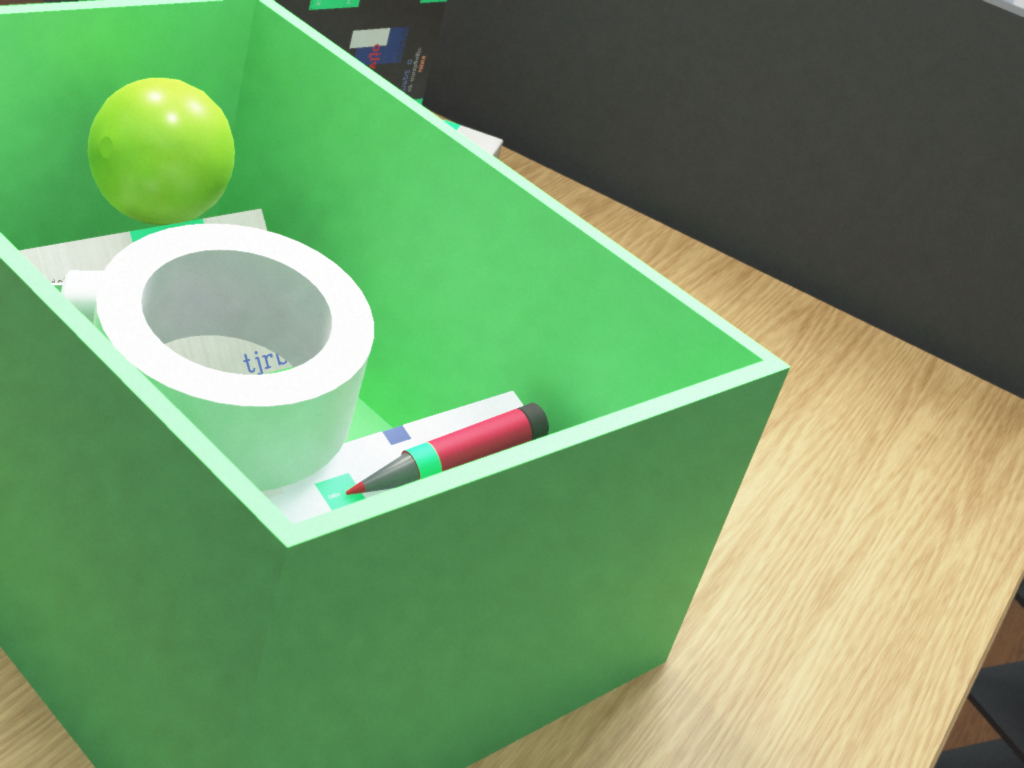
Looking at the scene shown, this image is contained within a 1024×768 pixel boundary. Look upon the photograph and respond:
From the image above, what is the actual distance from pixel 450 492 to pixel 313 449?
4.65 inches

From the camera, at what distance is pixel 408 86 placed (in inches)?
40.54

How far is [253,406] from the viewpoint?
584 millimetres

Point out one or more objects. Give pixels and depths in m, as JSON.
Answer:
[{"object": "marker", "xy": [459, 448], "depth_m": 0.659}]

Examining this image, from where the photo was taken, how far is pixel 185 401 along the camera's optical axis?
0.58 meters

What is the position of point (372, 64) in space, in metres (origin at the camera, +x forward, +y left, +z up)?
(0.996, 0.089, 0.204)

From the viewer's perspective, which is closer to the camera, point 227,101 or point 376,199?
point 376,199

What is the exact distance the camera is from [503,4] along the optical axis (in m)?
1.15

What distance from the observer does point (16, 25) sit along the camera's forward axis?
743 millimetres

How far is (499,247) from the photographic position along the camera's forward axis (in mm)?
743

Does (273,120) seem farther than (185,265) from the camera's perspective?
Yes

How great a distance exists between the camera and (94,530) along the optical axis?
557 millimetres

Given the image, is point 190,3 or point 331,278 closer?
point 331,278

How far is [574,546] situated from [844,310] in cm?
56.4

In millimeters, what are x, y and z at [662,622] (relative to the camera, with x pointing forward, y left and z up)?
(706, -68, -108)

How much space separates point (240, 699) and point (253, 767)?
0.110 ft

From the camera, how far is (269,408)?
587mm

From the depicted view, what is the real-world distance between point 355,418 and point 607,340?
0.18 m
